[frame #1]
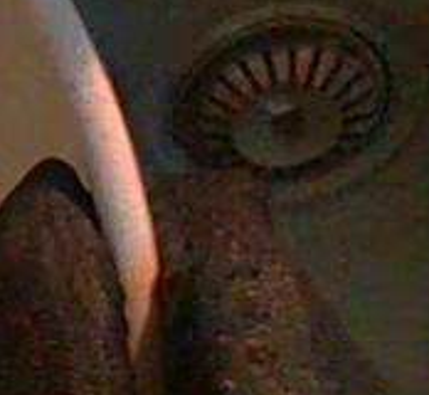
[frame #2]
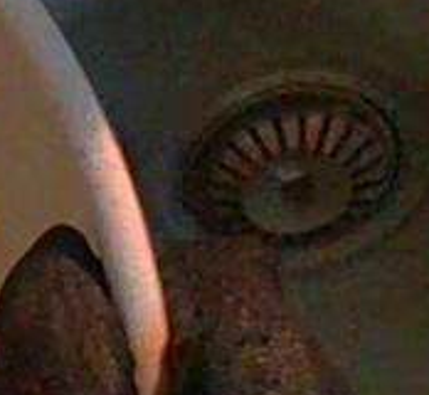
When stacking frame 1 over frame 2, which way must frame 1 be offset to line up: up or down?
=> Down
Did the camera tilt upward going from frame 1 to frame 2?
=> Yes
